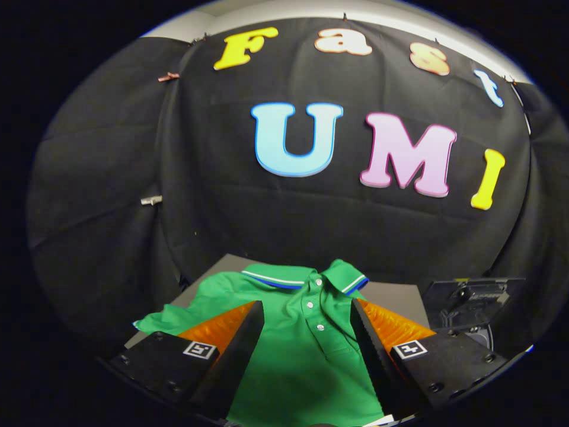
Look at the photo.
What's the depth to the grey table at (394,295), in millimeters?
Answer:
roughly 344 millimeters
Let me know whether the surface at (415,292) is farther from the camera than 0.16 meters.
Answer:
yep
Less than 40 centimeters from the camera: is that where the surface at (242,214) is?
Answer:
nope
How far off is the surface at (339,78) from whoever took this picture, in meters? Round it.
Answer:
roughly 0.54 meters
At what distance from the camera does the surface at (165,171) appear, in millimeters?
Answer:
roughly 809 millimeters
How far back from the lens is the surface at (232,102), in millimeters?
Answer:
roughly 664 millimeters
